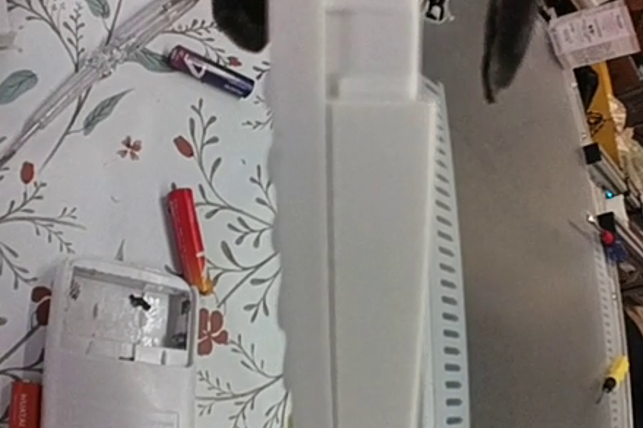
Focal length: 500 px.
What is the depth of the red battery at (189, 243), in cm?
19.7
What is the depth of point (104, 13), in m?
0.184
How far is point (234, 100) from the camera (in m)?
0.229
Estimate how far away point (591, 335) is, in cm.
51.5
